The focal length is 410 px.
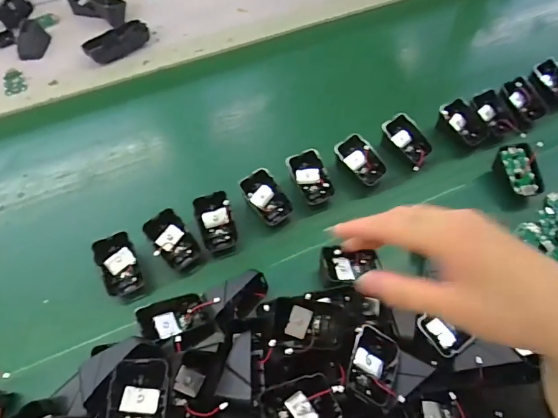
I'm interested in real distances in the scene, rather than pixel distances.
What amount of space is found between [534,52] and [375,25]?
30.1 centimetres

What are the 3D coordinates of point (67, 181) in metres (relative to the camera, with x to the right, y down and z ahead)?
(-0.290, -0.037, 0.569)

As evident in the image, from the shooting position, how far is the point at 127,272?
47.5cm

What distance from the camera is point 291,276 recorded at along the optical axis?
48.3 centimetres

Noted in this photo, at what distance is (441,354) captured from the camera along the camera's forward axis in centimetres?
39.4

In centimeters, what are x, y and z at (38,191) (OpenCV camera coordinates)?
(-32.3, -2.3, 55.7)

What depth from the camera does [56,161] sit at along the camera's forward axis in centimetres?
58.2

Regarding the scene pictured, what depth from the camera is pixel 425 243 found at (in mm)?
248

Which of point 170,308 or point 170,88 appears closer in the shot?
point 170,308

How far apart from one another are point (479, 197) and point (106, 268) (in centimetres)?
47.1

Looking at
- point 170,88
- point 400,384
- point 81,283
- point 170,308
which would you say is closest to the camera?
point 400,384

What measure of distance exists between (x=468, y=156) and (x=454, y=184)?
0.205ft

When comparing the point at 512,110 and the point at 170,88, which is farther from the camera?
the point at 170,88

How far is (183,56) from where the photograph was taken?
0.706 meters

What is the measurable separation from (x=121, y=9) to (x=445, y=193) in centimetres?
64.6

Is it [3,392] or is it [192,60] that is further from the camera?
[192,60]

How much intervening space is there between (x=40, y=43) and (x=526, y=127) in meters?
0.802

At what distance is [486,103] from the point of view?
58.9cm

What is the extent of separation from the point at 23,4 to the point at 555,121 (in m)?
0.961

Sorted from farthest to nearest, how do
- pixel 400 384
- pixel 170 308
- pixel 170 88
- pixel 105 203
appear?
pixel 170 88, pixel 105 203, pixel 170 308, pixel 400 384

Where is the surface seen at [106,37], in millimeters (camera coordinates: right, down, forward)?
(-294, -294, 705)

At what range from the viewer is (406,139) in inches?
22.47

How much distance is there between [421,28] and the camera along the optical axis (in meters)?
0.822
